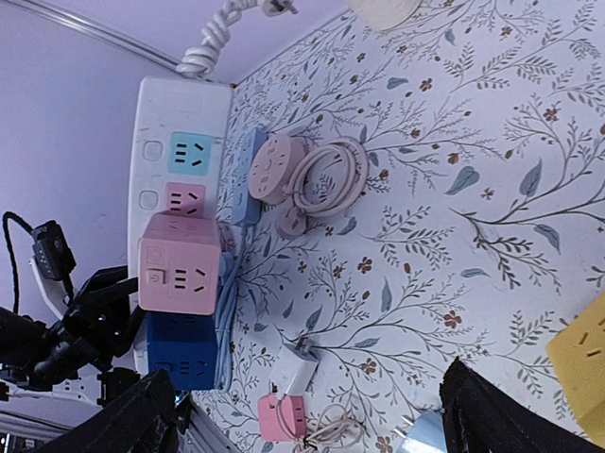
Taking depth into account, the surface at (538, 141) and the surface at (521, 83) are 6.2 cm apart.
Checking the surface at (242, 209) against the surface at (521, 83), the farther from the camera turns out to be the surface at (242, 209).
The camera sees the surface at (433, 345) at a depth of 22.6 cm.
From the viewpoint of this photo, the surface at (538, 141) is 20.0 cm away.
The surface at (234, 389) lies at roughly 40.7 cm from the camera.
